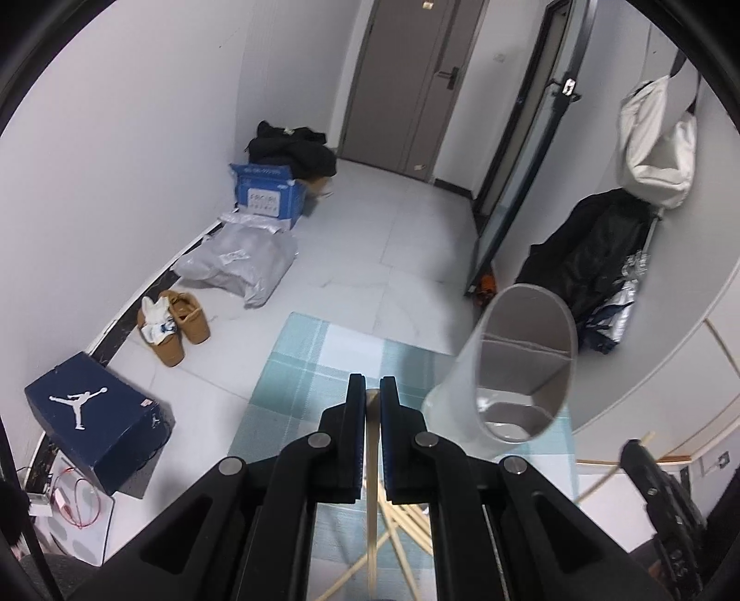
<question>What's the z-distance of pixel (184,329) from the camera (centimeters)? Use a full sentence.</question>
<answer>Looking through the camera, pixel (184,329) is about 71.4 cm away.</answer>
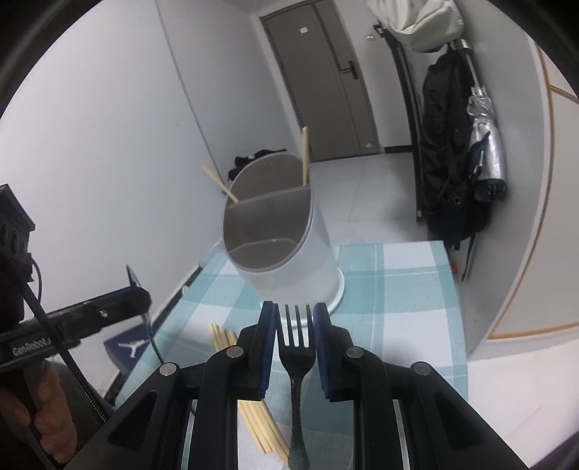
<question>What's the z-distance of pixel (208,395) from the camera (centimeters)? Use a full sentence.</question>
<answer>Looking through the camera, pixel (208,395) is about 5.4 cm away.</answer>
